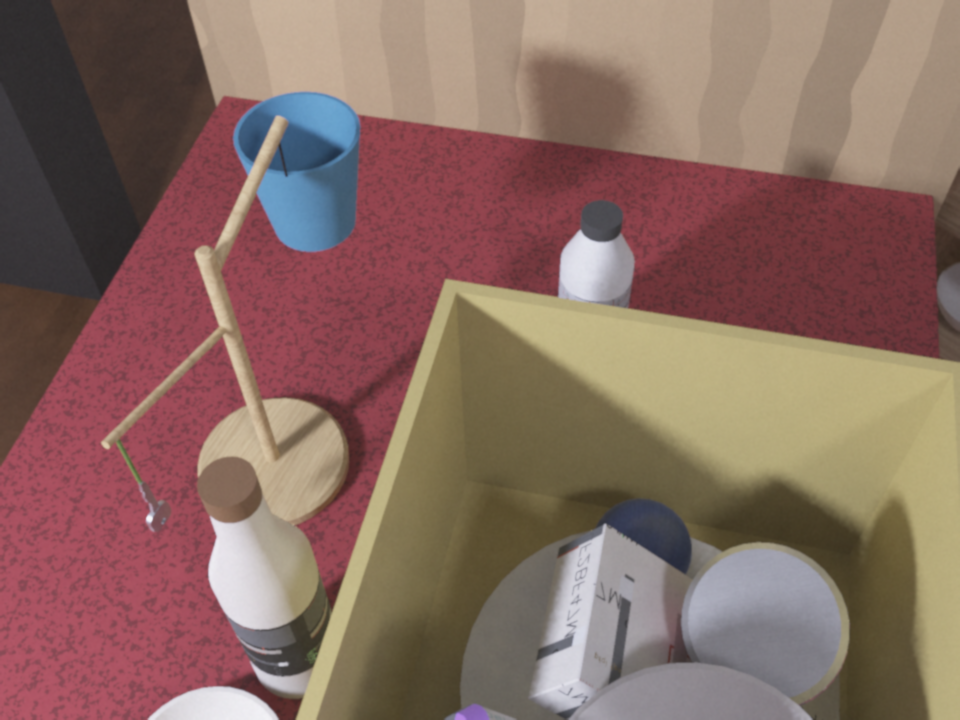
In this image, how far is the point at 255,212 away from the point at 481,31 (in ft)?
0.877

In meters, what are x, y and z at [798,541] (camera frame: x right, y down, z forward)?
(0.229, 0.131, 0.749)

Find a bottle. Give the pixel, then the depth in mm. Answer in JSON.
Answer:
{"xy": [264, 578], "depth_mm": 573}

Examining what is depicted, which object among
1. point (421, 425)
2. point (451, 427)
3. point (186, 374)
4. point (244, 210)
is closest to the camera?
point (421, 425)

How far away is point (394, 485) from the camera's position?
54.3cm

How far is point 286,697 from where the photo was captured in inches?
27.31

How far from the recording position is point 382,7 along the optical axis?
0.950m

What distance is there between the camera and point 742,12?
0.870 m

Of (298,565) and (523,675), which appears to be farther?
(523,675)

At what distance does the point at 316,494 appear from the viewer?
30.44 inches

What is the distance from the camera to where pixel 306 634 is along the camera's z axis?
24.80 inches

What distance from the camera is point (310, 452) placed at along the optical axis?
796 millimetres

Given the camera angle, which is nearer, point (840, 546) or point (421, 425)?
point (421, 425)

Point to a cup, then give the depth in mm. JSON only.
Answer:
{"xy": [306, 144], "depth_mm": 751}

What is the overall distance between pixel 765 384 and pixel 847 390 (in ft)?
0.152

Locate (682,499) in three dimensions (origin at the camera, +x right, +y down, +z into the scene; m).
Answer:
(0.144, 0.099, 0.741)

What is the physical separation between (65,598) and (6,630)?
0.141 feet

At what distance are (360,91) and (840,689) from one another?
695 millimetres

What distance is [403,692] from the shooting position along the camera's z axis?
67.6 centimetres
